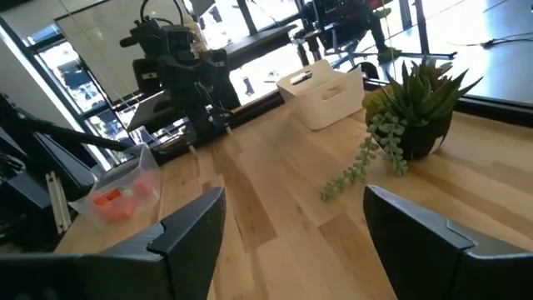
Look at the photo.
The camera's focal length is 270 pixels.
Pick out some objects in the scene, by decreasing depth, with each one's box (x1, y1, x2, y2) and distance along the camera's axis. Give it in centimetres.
1. red plastic object: [132, 172, 159, 200]; 51.2 cm
2. clear plastic container: [69, 144, 162, 228]; 50.8 cm
3. red plastic object: [89, 188, 137, 223]; 50.0 cm
4. white plastic basket: [277, 60, 365, 130]; 49.7 cm
5. potted succulent plant: [321, 60, 481, 201]; 30.7 cm

